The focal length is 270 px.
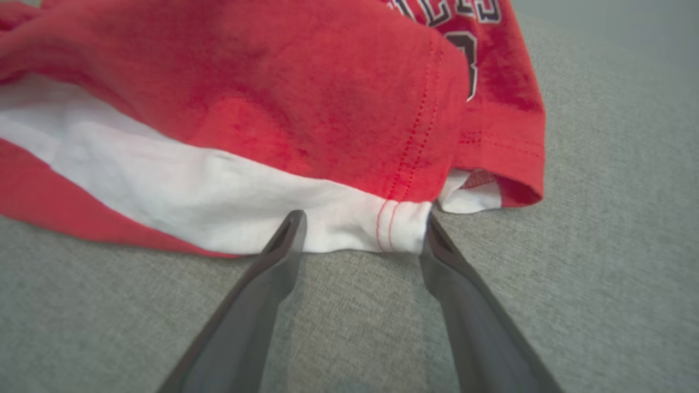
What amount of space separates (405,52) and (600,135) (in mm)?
139

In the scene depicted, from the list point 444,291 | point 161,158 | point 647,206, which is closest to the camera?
point 444,291

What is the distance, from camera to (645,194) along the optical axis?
0.411 ft

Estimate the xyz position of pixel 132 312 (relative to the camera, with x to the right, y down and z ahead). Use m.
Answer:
(-0.078, 0.043, 0.094)

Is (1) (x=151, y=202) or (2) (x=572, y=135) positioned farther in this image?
(2) (x=572, y=135)

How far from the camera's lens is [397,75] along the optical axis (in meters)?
0.08

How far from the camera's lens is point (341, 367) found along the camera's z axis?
8.7cm

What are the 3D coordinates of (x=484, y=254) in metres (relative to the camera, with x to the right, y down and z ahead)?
(0.054, 0.024, 0.106)

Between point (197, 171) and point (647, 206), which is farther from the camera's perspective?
point (647, 206)

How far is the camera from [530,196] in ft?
0.35

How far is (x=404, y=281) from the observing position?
0.329 ft

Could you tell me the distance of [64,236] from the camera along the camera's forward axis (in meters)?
0.11

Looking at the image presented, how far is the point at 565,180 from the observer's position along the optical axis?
4.96 inches

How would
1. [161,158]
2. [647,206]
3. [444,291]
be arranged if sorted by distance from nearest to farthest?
[444,291] → [161,158] → [647,206]

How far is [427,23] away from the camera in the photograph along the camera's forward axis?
10.4cm

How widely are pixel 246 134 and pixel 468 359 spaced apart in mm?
97

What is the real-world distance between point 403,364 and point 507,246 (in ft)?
0.20

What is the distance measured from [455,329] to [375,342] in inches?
1.22

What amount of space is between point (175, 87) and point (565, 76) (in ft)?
0.74

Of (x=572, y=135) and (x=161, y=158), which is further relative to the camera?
(x=572, y=135)

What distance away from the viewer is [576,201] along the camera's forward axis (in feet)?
0.40

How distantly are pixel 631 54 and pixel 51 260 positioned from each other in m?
0.39

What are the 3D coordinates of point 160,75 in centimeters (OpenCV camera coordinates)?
(-6.4, -4.1, 8.9)
